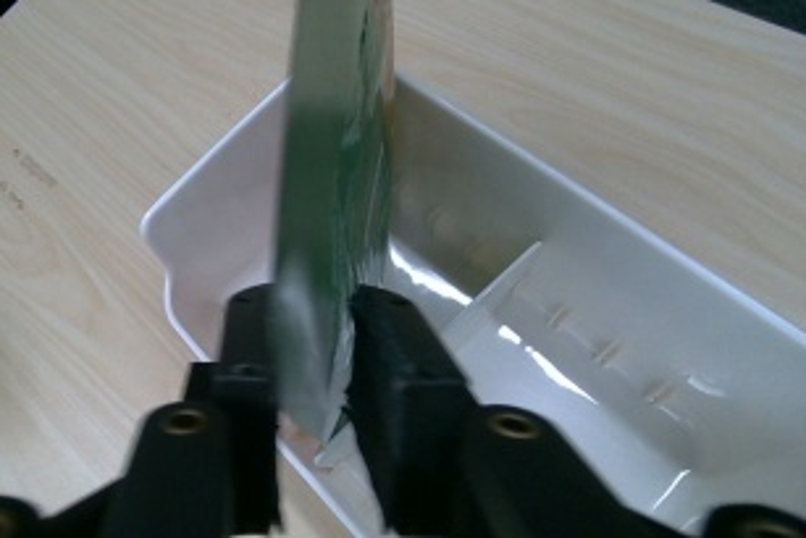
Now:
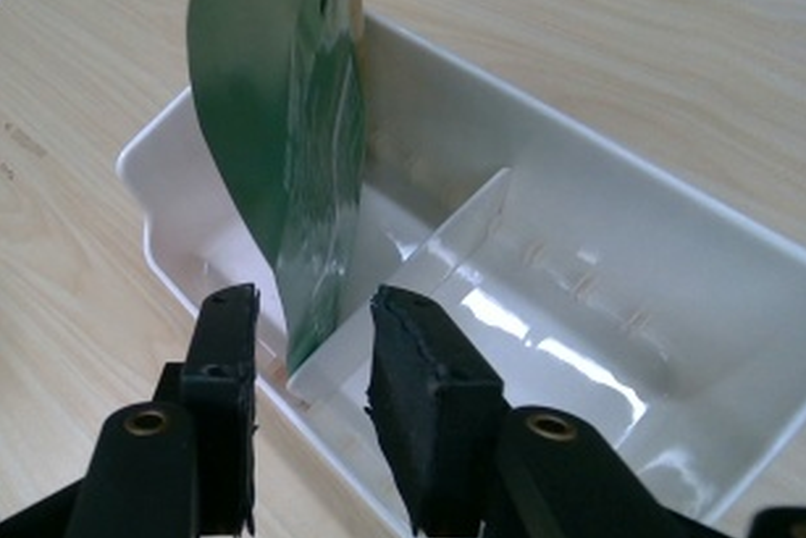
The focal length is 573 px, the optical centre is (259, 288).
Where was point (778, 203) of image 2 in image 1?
[805, 271]
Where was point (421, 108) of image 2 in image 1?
[451, 170]
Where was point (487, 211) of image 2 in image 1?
[515, 277]
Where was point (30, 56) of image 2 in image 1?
[38, 78]
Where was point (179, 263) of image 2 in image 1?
[197, 312]
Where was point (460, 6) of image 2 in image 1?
[484, 46]
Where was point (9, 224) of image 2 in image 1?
[19, 257]
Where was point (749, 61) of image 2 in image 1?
[779, 120]
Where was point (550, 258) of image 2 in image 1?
[575, 323]
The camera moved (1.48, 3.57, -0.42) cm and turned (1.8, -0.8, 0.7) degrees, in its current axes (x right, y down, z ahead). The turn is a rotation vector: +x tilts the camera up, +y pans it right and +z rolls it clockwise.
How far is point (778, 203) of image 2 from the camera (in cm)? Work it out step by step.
Match in image 1: (805, 271)
Lens distortion: small
Corrected for the turn = (805, 271) rotated by (-1.8, 0.8, -0.7) degrees = (820, 282)
Shift in y = 282 − 203 = 79 px
Pixels from centre = 282 − 288 = -6 px
Depth = (focal length × move down − pixels from centre × move ahead) / shift = (573 × 3.57 − (-6) × (-0.42)) / 79 = (2045.61 − 2.52) / 79 = 2043.09 / 79 = 25.9 cm
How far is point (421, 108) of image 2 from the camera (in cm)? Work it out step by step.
Match in image 1: (451, 170)
Lens distortion: small
Corrected for the turn = (451, 170) rotated by (-1.8, 0.8, -0.7) degrees = (457, 186)
Shift in y = 186 − 108 = 78 px
Pixels from centre = 186 − 288 = -102 px
Depth = (focal length × move down − pixels from centre × move ahead) / shift = (573 × 3.57 − (-102) × (-0.42)) / 78 = (2045.61 − 42.84) / 78 = 2002.77 / 78 = 25.7 cm
